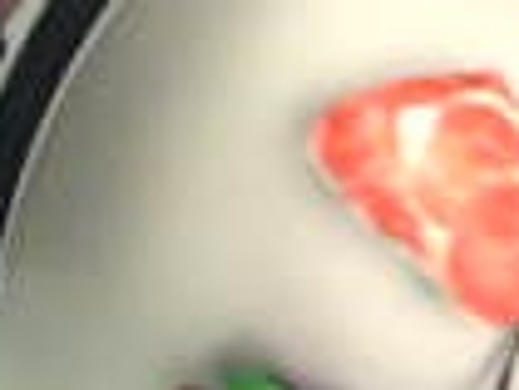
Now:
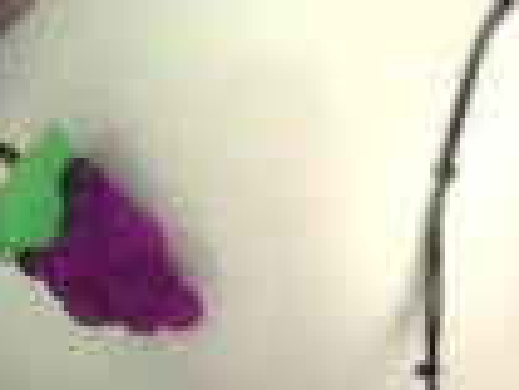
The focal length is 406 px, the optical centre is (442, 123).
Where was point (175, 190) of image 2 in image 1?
[344, 383]
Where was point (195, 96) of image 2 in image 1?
[362, 312]
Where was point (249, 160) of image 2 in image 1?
[412, 356]
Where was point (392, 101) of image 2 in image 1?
hidden
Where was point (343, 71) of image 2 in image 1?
hidden
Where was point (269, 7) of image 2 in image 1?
hidden
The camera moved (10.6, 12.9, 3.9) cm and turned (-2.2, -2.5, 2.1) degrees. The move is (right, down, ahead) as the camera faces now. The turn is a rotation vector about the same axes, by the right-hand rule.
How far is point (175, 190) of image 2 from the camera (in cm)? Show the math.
Same point in image 1: (344, 383)
Lens distortion: too large to triangulate
Depth ≈ 20.0 cm
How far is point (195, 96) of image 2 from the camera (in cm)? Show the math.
Same point in image 1: (362, 312)
Lens distortion: too large to triangulate
Depth ≈ 20.5 cm
